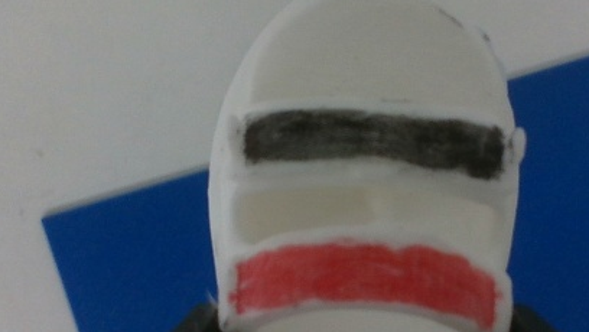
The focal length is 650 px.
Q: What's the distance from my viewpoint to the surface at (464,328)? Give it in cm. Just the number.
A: 10.7
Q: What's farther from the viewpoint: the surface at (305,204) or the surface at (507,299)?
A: surface at (507,299)
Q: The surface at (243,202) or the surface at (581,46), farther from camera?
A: surface at (581,46)
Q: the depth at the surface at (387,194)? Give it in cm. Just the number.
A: 11.2
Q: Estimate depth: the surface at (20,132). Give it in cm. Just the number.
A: 20.7
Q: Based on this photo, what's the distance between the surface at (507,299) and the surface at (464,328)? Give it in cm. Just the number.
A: 7.4
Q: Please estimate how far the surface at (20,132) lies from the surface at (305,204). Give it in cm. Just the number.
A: 13.0
